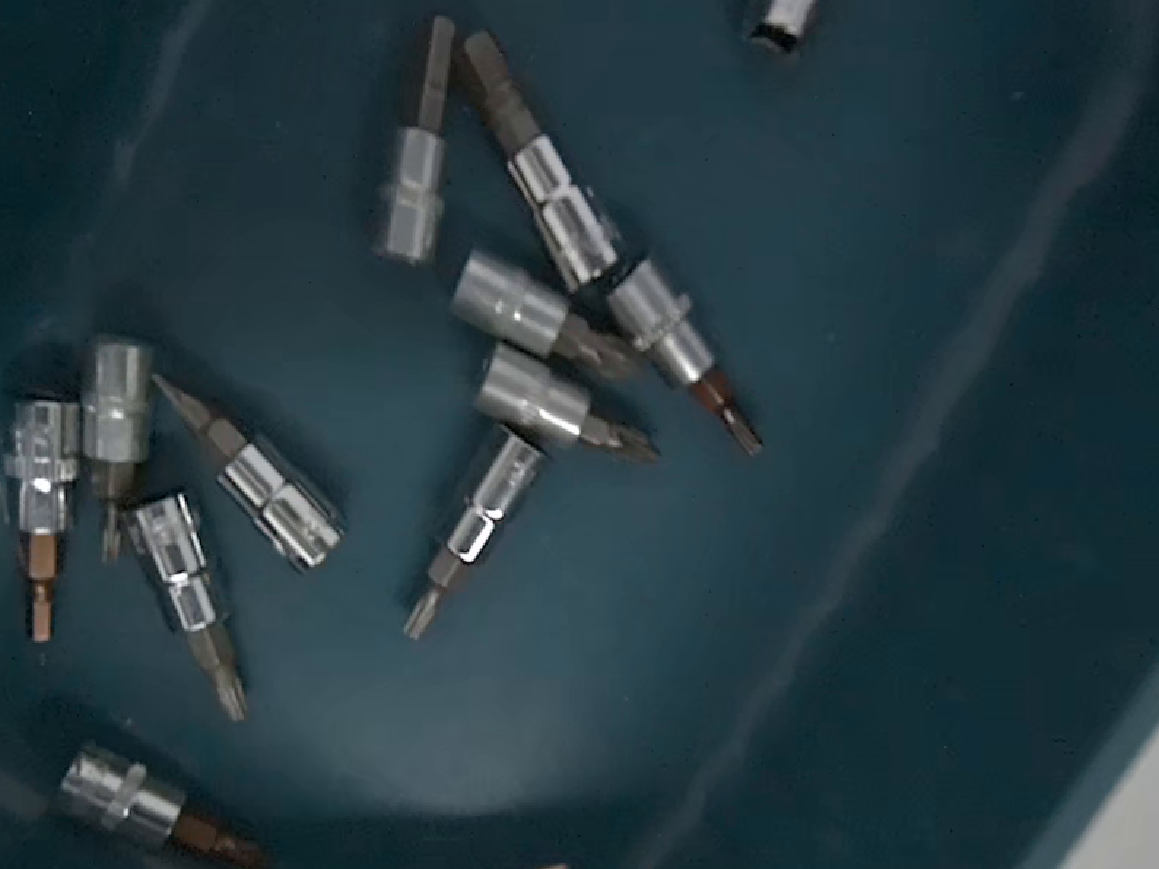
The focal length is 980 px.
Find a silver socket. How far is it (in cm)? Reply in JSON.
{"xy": [113, 793], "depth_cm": 16.9}
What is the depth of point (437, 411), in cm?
16.3
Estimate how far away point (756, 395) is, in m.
0.169
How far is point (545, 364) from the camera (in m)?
0.163
